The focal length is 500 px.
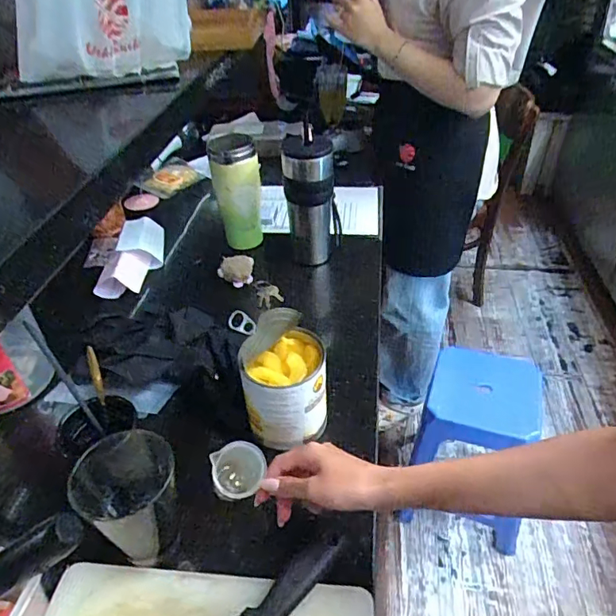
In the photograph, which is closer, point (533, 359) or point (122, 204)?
point (122, 204)

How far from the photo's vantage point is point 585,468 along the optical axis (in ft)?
1.318

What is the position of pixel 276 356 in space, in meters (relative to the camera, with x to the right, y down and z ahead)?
(-0.038, 0.058, 0.610)

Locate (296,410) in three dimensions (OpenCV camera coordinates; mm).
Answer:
(-13, 115, 570)

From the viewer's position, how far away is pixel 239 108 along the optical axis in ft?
4.506

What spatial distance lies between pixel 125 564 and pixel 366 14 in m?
0.897

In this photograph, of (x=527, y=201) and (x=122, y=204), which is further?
(x=527, y=201)

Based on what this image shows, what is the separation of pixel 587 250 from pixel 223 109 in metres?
1.835

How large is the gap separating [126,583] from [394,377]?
119.3 cm

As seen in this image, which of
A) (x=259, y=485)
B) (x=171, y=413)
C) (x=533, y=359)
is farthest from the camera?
(x=533, y=359)

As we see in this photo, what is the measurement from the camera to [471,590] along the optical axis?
1.261 metres

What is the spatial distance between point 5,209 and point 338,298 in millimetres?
590

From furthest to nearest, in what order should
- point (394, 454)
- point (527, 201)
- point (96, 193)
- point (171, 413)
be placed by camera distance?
point (527, 201)
point (394, 454)
point (96, 193)
point (171, 413)

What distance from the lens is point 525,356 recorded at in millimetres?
1920

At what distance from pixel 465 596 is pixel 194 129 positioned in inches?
53.84

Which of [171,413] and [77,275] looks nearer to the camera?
[171,413]

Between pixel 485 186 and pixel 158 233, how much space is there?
84.8 cm

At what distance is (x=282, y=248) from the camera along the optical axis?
90.3 cm

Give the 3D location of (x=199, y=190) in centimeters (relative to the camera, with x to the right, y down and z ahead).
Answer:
(-25.3, -27.5, 117.7)

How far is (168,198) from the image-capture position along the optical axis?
3.724 feet

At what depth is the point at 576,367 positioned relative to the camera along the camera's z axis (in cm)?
183.4

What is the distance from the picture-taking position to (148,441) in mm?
476

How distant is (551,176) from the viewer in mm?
2496
